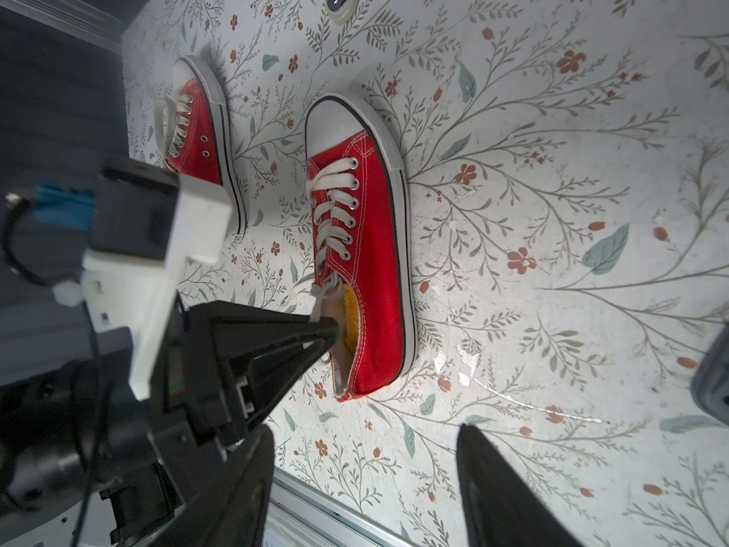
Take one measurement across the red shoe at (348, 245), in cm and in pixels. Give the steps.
Actual span ≈ 8.1 cm
Opposite edges: (314, 248), (409, 242)
Span in the image = √((409 − 314)² + (248 − 242)²) = 95 px
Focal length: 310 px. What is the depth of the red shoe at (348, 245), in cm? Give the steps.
Depth = focal length × actual span / span in the image = 310 × 8.1 / 95 = 26.4 cm
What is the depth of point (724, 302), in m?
0.169
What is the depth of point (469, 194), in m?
0.246
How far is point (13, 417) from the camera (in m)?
0.147
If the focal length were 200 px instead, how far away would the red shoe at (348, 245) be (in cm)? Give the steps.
Depth = focal length × actual span / span in the image = 200 × 8.1 / 95 = 17.1 cm
